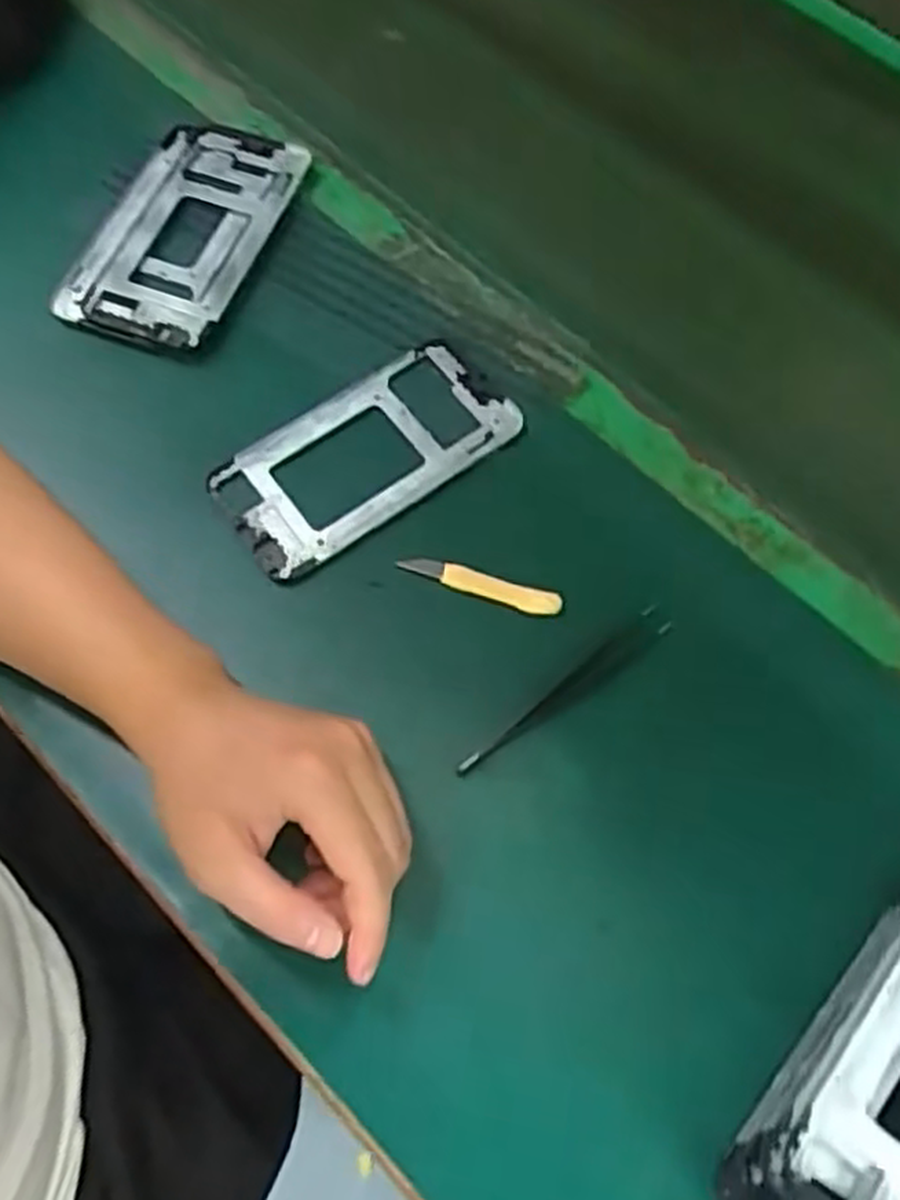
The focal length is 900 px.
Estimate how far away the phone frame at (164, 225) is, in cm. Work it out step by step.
Edge pixels: (246, 132), (114, 338)
Actual size across the view: about 13.9 cm
Size in pixels = sqrt((246 - 114)^2 + (338 - 132)^2) = 245 px
Depth = focal length * actual size / size in pixels = 900 * 13.9 / 245 = 51.1 cm
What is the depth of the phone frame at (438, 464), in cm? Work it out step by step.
Edge pixels: (257, 564), (512, 400)
Actual size across the view: about 15.5 cm
Size in pixels = sqrt((512 - 257)^2 + (564 - 400)^2) = 303 px
Depth = focal length * actual size / size in pixels = 900 * 15.5 / 303 = 46.0 cm
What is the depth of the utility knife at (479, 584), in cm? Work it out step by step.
Edge pixels: (397, 561), (563, 610)
Actual size across the view: about 8.4 cm
Size in pixels = sqrt((563 - 397)^2 + (610 - 561)^2) = 173 px
Depth = focal length * actual size / size in pixels = 900 * 8.4 / 173 = 43.7 cm
